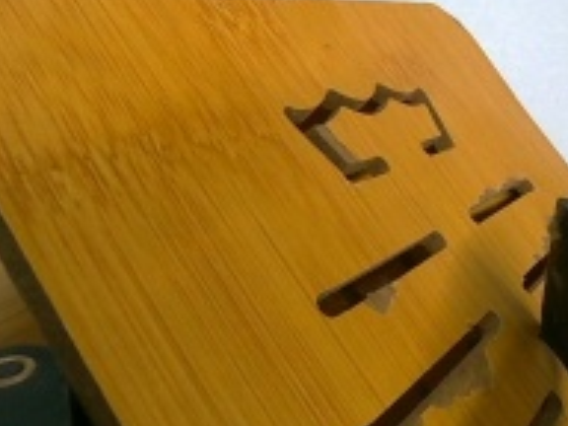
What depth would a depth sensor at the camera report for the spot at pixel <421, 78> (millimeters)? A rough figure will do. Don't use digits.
One hundred fourteen millimetres.
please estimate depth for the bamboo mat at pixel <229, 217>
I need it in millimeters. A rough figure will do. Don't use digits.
Seventy millimetres.
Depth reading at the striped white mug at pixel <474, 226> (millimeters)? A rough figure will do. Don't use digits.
Striped white mug not found.
